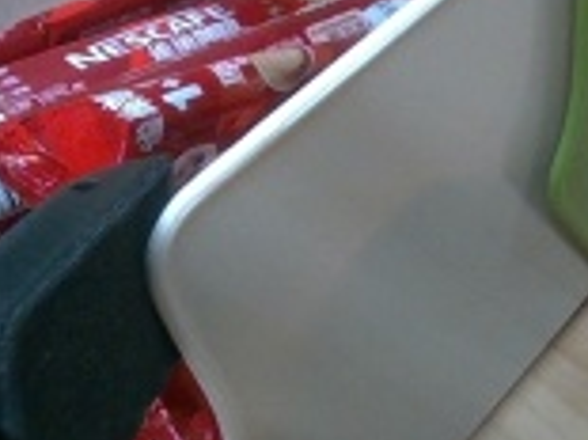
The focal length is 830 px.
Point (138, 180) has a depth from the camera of 88 millimetres.
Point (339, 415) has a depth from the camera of 128 millimetres.
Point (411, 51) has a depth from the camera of 90 millimetres.
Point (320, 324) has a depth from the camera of 105 millimetres.
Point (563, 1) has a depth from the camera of 117 millimetres.
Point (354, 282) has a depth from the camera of 107 millimetres.
